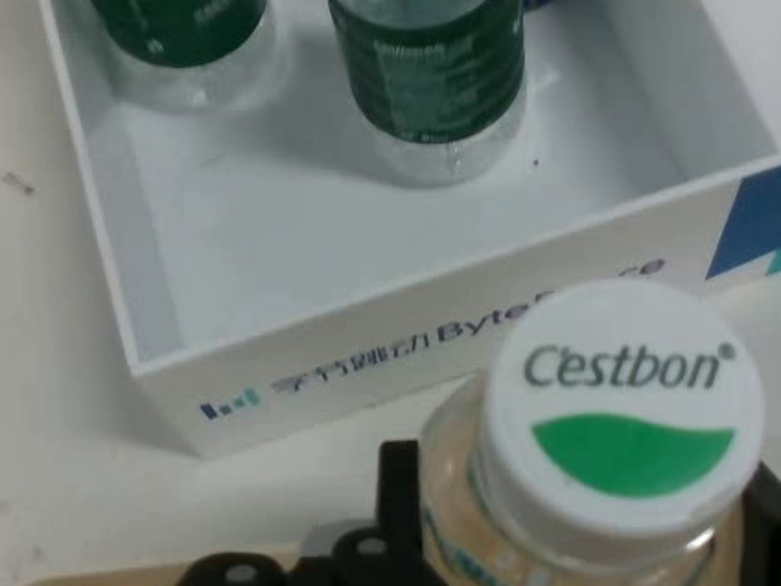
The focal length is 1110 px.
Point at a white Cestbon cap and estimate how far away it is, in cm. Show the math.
Position in the image: (621, 430)
Endpoints: (604, 564), (642, 281)
Size in pixels = √((642 - 604)² + (564 - 281)²) = 286 px
True size ≈ 3.9 cm
Distance from the camera = focal length × true size / size in pixels = 1110 × 3.9 / 286 = 15.1 cm
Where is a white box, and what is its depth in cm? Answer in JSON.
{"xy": [293, 290], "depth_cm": 39.3}
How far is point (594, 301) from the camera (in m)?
0.15
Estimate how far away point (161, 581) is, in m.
0.35
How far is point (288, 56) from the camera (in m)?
0.43
